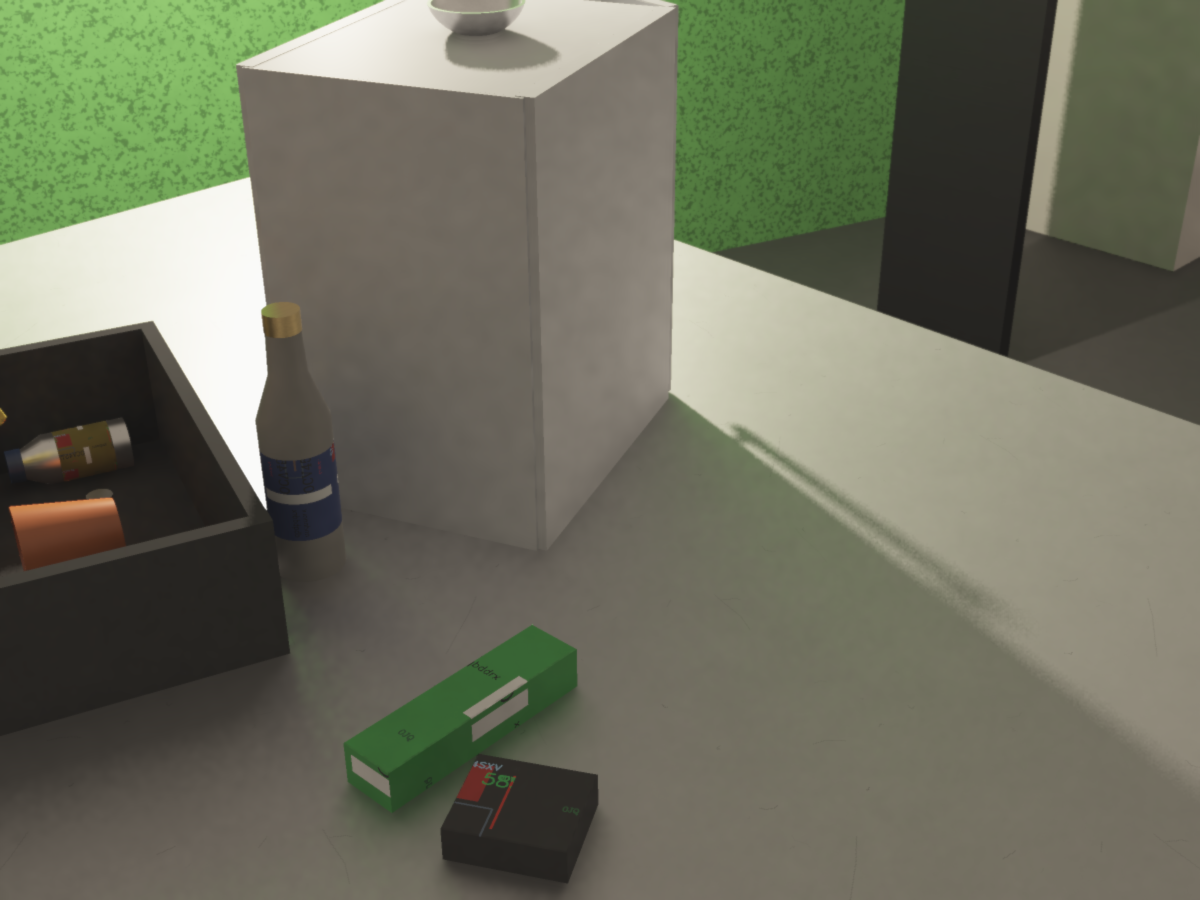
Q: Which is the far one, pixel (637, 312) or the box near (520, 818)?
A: pixel (637, 312)
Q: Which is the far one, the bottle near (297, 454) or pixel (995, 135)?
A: pixel (995, 135)
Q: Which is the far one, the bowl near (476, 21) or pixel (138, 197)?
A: pixel (138, 197)
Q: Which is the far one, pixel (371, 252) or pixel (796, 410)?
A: pixel (796, 410)
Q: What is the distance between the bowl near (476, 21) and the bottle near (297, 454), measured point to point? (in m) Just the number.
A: 0.38
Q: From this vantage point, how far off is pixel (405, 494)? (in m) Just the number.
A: 1.30
